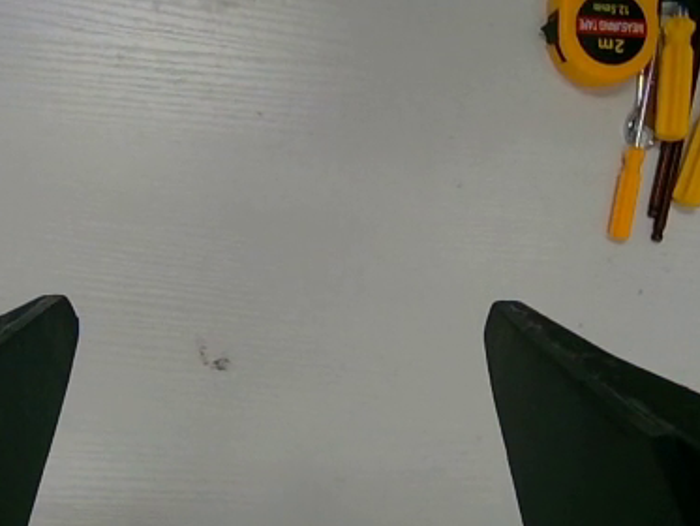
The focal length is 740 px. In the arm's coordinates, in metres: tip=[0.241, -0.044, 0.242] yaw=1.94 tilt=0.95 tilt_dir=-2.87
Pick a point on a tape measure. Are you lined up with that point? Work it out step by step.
Tape measure: at (603, 19)
Spot straight below the gripper: (231, 291)
Error right in the picture ≈ 0.189 m
Error up in the picture ≈ 0.142 m
Picture right, in the arm's axes = (cos(yaw), sin(yaw)) = (cos(1.94), sin(1.94)) = (-0.361, 0.933)
Picture up, in the arm's axes = (-sin(yaw), cos(yaw)) = (-0.933, -0.361)
Move = error right × picture right + error up × picture up = 0.189 × (-0.361, 0.933) + 0.142 × (-0.933, -0.361) = (-0.201, 0.125) m
Goal = tip + move = (0.241, -0.044) + (-0.201, 0.125) = (0.040, 0.081) m
Distance to move = √((-0.201)² + 0.125²) = 0.237 m
Lined up (within 0.02 m)? 0.237 ≥ 0.02, so no
